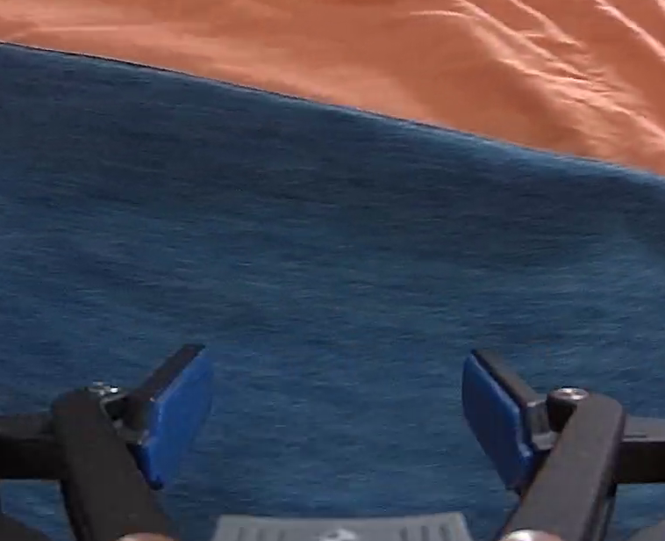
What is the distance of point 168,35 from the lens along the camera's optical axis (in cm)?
37.6

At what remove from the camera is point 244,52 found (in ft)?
1.199

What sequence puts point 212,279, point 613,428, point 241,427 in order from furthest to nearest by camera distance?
point 212,279
point 241,427
point 613,428

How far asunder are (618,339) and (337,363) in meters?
0.113

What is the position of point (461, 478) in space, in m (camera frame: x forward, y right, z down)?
(0.225, 0.046, 0.075)

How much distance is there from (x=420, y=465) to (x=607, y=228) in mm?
137

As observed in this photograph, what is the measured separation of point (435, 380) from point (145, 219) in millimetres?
148

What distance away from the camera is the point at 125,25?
38.2 centimetres

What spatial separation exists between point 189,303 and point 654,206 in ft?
0.695

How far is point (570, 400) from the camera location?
0.311ft

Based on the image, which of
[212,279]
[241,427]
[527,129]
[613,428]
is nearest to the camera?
[613,428]

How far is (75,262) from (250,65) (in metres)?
0.154

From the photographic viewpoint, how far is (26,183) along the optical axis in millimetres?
309

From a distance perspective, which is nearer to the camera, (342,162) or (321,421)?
(321,421)

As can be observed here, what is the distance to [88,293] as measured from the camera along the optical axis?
0.269m

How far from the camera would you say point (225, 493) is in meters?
0.223

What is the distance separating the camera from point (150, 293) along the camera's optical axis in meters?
0.271

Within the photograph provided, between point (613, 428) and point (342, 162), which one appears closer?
point (613, 428)

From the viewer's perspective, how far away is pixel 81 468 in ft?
0.246

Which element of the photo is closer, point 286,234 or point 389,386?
point 389,386

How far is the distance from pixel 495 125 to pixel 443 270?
3.85 inches

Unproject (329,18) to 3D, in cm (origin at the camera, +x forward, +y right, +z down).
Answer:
(37.7, -0.2, -15.0)

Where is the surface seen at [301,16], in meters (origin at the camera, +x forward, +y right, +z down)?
(0.379, -0.019, -0.153)
